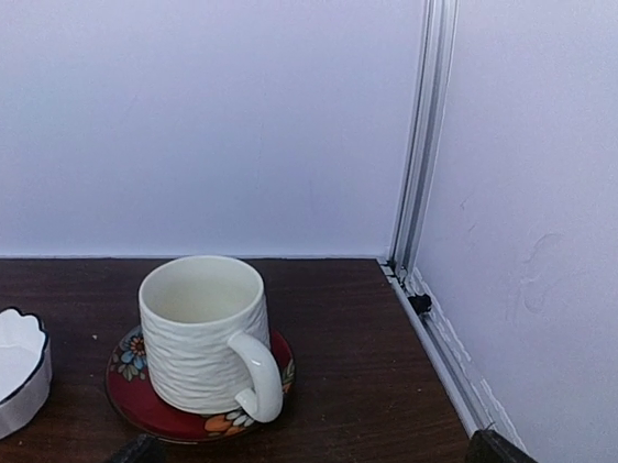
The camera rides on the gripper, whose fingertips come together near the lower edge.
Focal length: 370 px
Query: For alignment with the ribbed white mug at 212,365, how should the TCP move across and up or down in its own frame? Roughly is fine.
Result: left 7 centimeters, then down 7 centimeters
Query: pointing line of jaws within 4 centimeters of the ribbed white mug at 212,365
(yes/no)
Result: no
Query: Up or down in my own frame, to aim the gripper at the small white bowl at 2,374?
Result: down
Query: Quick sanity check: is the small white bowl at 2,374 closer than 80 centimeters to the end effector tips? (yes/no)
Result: yes
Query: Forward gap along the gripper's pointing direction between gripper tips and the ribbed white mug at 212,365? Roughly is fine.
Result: 12 centimeters
